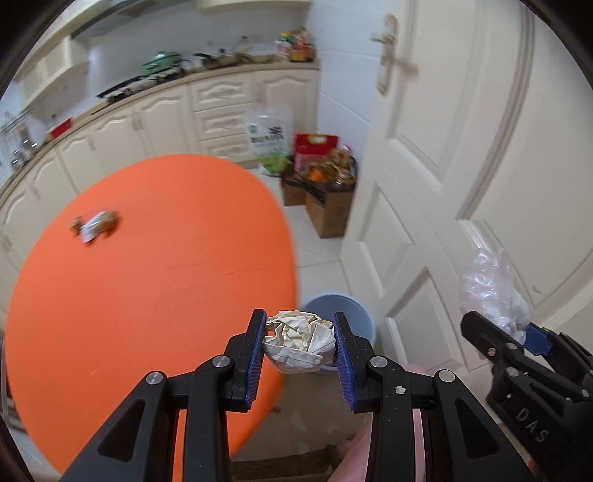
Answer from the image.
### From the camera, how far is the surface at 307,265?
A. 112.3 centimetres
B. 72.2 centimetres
A

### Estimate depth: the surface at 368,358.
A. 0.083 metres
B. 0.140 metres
A

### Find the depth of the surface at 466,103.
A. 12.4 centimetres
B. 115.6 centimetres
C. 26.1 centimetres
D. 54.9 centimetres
C

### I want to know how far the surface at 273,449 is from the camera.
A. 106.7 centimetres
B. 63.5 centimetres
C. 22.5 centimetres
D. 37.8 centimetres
B

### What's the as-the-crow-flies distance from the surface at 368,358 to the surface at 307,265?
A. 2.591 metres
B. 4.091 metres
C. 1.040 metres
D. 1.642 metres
C

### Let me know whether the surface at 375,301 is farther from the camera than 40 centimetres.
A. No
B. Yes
B

